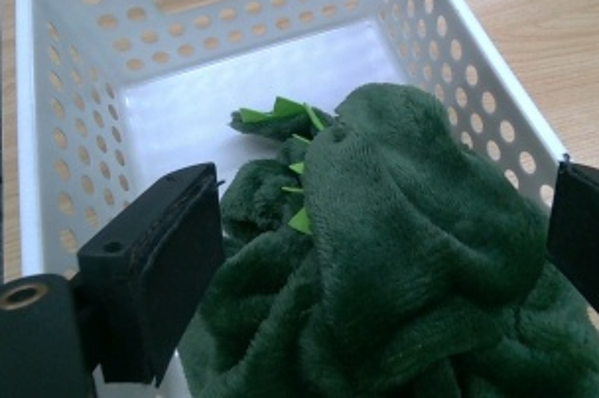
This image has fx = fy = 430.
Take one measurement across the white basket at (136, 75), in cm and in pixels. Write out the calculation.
Actual size ~ 17.2 cm
Edges: (19, 117), (495, 50)
Apparent size = sqrt((495 - 19)**2 + (117 - 50)**2) = 481 px
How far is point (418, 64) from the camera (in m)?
0.22
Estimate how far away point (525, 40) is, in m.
0.26
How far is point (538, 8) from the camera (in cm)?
27.0
